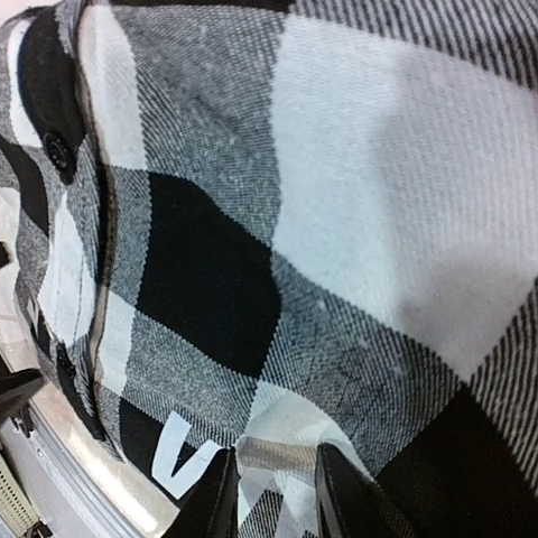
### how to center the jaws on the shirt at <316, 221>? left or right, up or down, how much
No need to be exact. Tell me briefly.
Move 1cm right and 7cm up.

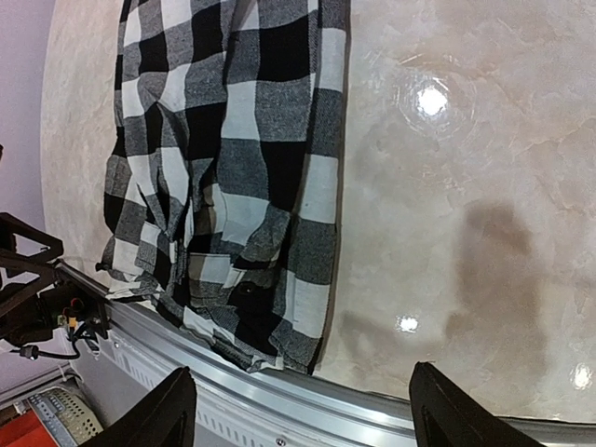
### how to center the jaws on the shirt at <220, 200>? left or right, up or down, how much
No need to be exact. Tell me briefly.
Move 6cm left and 1cm up.

